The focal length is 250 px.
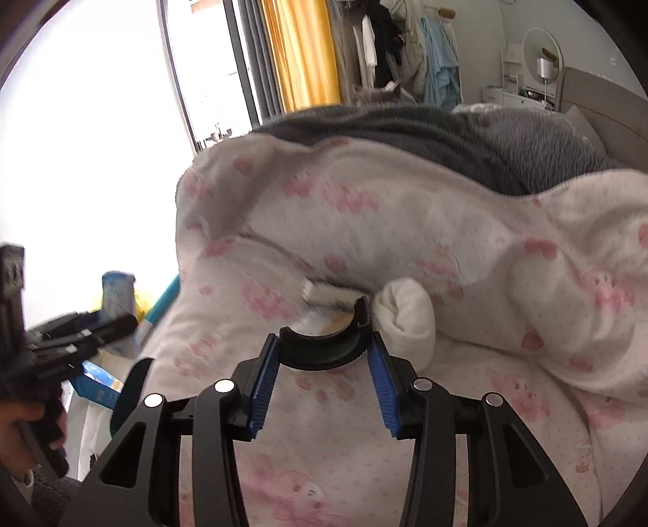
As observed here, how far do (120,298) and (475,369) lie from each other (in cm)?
30.4

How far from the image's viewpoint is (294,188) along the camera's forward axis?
310 millimetres

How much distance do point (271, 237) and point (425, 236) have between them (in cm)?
19.7

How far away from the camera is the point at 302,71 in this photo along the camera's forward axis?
131.8cm

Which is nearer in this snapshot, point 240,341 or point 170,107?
point 240,341

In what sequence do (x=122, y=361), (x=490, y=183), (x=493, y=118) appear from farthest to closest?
1. (x=122, y=361)
2. (x=493, y=118)
3. (x=490, y=183)

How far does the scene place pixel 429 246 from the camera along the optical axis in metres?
0.199

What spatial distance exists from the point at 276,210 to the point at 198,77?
2654mm

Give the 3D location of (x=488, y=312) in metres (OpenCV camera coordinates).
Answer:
(0.139, 0.033, 0.175)

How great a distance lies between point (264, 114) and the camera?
153.7 centimetres

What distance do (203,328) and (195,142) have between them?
2302mm

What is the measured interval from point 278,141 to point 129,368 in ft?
3.265

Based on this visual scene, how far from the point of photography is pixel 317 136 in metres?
0.312

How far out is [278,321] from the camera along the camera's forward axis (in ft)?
0.800

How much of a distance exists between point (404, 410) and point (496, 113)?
429 mm

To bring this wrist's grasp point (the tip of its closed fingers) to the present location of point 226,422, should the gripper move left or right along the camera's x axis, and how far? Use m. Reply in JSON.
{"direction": "left", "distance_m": 0.029}

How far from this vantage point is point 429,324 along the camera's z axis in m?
0.167

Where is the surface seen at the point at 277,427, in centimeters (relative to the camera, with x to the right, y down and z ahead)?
(-3.5, 11.6, 16.0)

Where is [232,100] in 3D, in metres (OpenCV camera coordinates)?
(-1.092, -2.086, 2.323)

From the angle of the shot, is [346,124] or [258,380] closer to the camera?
[258,380]

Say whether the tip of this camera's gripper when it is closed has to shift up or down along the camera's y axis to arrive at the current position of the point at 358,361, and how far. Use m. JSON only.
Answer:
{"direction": "down", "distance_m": 0.039}

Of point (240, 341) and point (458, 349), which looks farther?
point (240, 341)

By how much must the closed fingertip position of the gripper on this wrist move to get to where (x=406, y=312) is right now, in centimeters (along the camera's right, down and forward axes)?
(6.1, -0.8, 4.7)

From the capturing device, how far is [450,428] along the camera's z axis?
0.168 feet

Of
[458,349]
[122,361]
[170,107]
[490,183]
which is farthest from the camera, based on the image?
[170,107]

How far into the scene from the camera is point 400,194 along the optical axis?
9.07 inches

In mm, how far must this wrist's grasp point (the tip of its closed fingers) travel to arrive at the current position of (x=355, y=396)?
80
